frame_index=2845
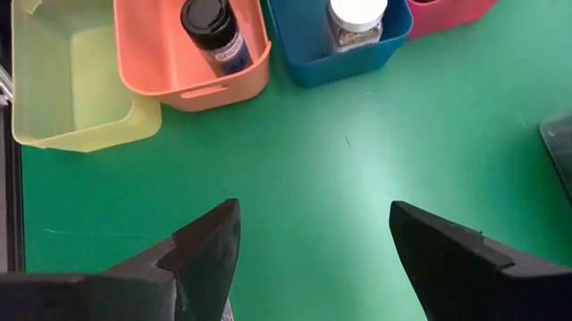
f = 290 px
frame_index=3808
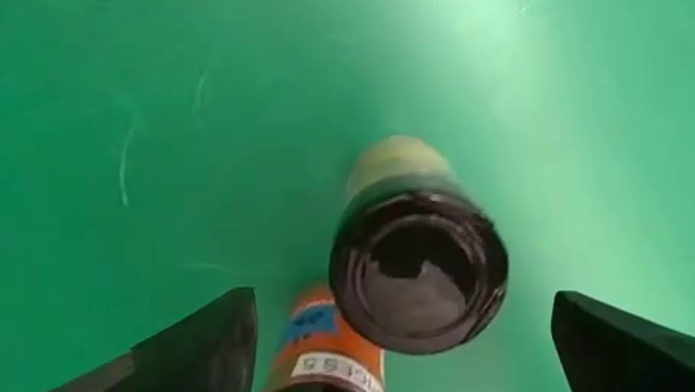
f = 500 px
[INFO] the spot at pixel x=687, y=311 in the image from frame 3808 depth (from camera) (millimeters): 229
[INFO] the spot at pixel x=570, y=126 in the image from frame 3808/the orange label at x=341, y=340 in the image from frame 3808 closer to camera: orange label at x=341, y=340 in the image from frame 3808
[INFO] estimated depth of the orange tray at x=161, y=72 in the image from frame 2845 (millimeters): 333
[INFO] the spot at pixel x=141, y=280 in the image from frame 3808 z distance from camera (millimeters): 238
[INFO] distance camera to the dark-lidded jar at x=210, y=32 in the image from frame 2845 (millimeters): 236
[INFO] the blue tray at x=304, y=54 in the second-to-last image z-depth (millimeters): 343
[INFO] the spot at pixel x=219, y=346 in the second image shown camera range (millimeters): 81
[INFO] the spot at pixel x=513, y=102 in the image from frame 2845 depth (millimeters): 309
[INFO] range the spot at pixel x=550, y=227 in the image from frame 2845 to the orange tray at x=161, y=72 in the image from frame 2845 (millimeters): 439
